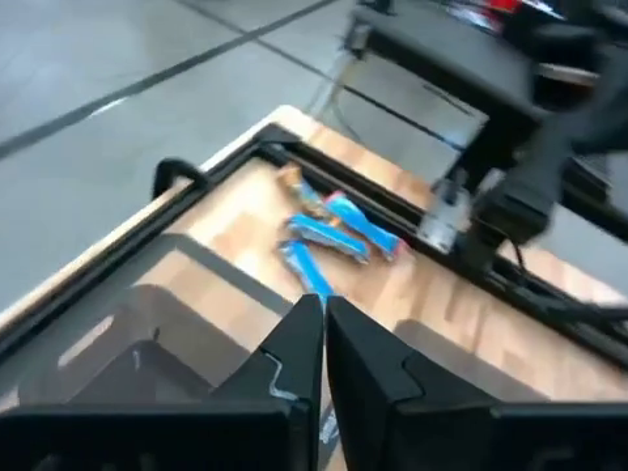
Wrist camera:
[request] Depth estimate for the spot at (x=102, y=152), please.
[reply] 175.7cm.
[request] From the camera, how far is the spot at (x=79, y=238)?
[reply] 143.5cm.
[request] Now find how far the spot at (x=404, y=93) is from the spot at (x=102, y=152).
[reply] 215.7cm.
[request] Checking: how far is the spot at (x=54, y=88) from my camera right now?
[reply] 194.5cm.
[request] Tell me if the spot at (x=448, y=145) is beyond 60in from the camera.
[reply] Yes.
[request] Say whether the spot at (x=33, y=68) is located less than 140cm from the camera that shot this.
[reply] No.
